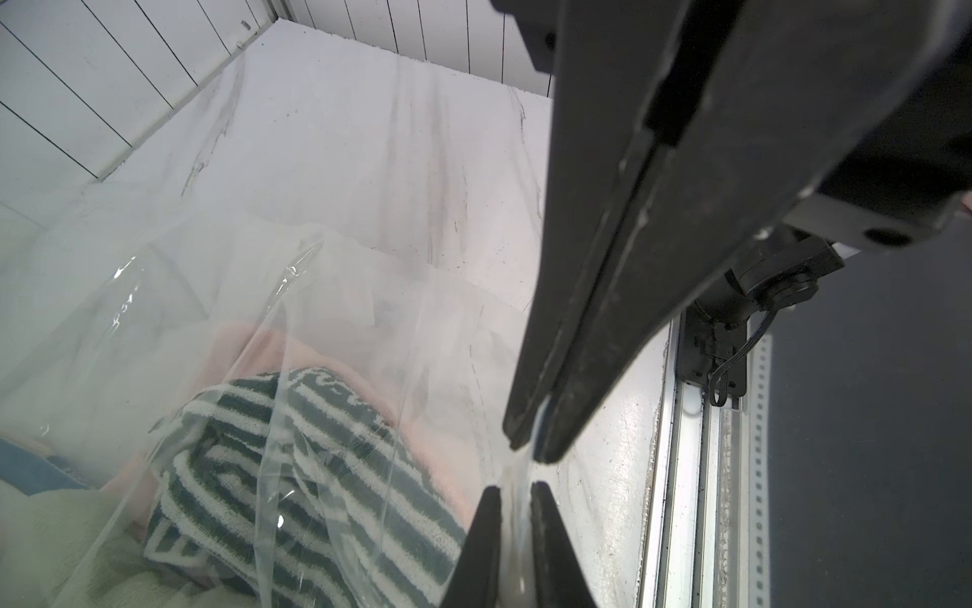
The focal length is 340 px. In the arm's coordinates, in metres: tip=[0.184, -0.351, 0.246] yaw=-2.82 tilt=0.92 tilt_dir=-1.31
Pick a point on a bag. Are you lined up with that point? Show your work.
Bag: pixel (157, 294)
Spot straight below the gripper: (499, 497)
Gap right in the image: about -0.334 m
Gap up in the image: about 0.166 m
Image right, in the arm's axes = (cos(yaw), sin(yaw)) = (cos(-2.82), sin(-2.82)) = (-0.949, -0.316)
Image up, in the arm's axes = (-sin(yaw), cos(yaw)) = (0.316, -0.949)
Move = gap right * image right + gap up * image up = -0.334 * (-0.949, -0.316) + 0.166 * (0.316, -0.949) = (0.369, -0.052) m
New position = tip + move = (0.184, -0.351) + (0.369, -0.052) = (0.553, -0.403) m
Length of the move = sqrt(0.369^2 + (-0.052)^2) = 0.373 m
Lined up (within 0.02 m)? 0.373 >= 0.02, so no
